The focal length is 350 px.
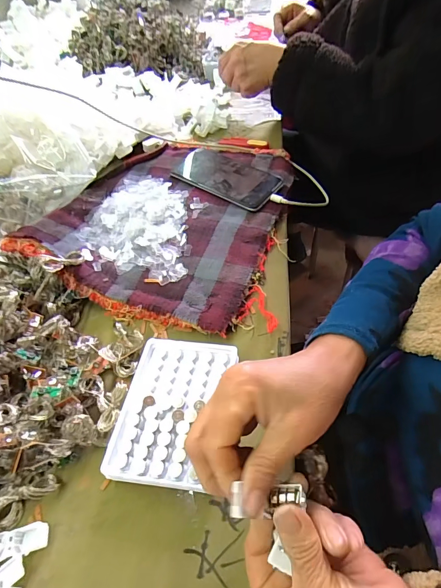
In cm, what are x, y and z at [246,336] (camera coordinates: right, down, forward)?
(3.0, 4.8, 37.9)

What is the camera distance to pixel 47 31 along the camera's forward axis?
95.0cm

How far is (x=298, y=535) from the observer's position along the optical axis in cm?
18.9

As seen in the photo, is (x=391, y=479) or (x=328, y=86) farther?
(x=328, y=86)

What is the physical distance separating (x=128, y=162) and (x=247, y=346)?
0.374m

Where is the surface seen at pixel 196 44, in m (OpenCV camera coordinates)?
(-0.047, -0.555, 0.840)

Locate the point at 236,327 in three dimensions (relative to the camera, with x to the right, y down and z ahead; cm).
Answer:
(2.0, 3.9, 38.5)

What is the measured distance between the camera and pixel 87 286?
0.423m

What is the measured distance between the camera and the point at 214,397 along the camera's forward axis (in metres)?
0.219

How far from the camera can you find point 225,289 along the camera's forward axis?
40.3cm

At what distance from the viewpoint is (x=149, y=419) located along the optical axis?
31.1 cm

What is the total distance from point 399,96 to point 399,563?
0.594 meters

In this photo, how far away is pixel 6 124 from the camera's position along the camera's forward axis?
0.553 m

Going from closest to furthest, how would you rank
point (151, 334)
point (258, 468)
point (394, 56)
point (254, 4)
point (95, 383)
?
point (258, 468) → point (95, 383) → point (151, 334) → point (394, 56) → point (254, 4)

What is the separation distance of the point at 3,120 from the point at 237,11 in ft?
2.827

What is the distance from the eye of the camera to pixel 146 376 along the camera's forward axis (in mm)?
348

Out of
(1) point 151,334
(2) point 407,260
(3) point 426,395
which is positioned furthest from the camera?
(1) point 151,334

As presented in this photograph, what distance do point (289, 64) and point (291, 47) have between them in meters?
0.022

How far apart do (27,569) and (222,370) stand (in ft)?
0.702

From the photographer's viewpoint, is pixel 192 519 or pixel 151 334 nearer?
pixel 192 519

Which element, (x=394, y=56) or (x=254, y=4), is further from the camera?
(x=254, y=4)

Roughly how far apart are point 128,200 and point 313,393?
39.0 cm

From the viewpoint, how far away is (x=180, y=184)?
0.536 meters
